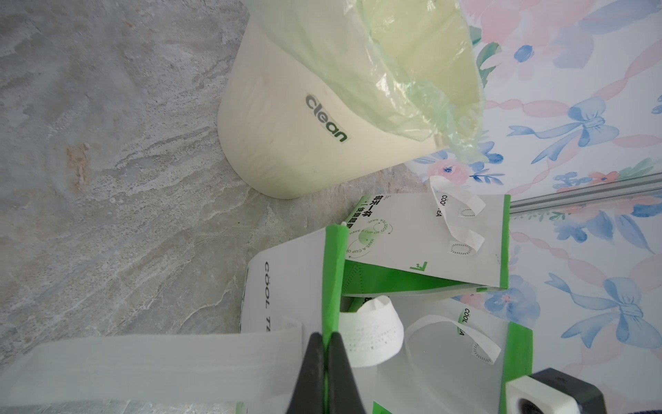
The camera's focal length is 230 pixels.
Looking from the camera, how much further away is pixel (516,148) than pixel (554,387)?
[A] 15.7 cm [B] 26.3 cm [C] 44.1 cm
C

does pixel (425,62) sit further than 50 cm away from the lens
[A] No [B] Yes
A

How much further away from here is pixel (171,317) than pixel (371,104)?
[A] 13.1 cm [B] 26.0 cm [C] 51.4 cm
A

